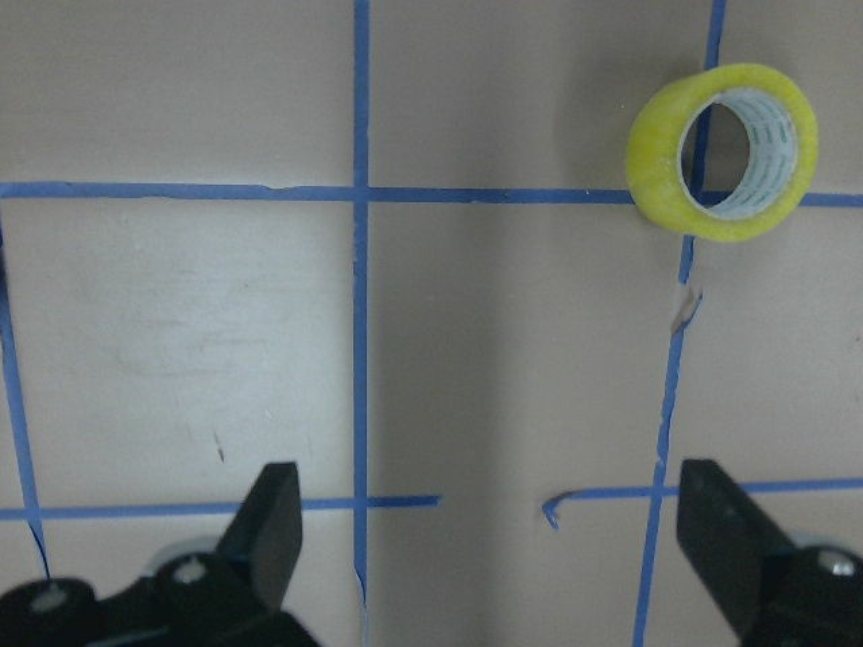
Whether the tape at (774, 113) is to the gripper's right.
Yes.

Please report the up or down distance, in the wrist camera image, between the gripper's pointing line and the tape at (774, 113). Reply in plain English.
To bring the jaws onto the tape at (774, 113) vertically in the wrist view, the gripper should travel 118 mm up.

